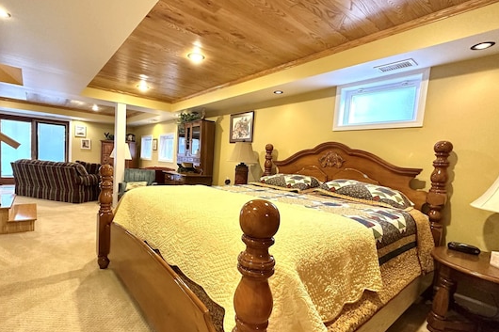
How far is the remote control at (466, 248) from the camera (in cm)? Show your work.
Edges: (447, 244), (480, 252)
True span parallel to the image plane: about 24.1 cm
Span in pixels = sqrt((480 - 447)^2 + (252 - 244)^2) = 34 px
Focal length: about 250 px
Distance from the camera = focal length * true span / span in pixels = 250 * 24.1 / 34 = 177.2 cm
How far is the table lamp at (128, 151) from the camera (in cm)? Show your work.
Edges: (126, 142), (126, 160)
True span parallel to the image plane: about 34.9 cm
Span in pixels = 160 - 142 = 18 px
Distance from the camera = focal length * true span / span in pixels = 250 * 34.9 / 18 = 484.7 cm
